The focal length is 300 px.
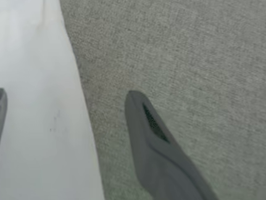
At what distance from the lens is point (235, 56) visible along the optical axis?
0.167 meters

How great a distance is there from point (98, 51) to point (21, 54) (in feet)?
0.122

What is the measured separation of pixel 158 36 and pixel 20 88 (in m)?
0.074

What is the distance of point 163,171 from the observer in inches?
3.28

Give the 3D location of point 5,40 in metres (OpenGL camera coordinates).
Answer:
(-0.059, 0.027, -0.132)

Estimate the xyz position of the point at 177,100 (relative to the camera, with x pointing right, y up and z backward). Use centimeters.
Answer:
(2.0, 0.0, -15.4)

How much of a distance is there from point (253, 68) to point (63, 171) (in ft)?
0.355

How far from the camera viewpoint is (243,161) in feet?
0.516

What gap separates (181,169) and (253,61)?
10.7 cm

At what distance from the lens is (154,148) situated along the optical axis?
87 millimetres

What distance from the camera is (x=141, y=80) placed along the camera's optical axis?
15.0 cm

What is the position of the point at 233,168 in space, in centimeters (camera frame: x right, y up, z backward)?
(4.4, -3.0, -15.5)

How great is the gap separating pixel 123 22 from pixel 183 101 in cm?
4.8

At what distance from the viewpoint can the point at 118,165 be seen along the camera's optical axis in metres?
0.140

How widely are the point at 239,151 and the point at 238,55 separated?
47mm

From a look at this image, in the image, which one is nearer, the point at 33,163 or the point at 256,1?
the point at 33,163

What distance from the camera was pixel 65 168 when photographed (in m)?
0.128

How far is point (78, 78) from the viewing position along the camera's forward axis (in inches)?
5.45

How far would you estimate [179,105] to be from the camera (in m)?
0.153
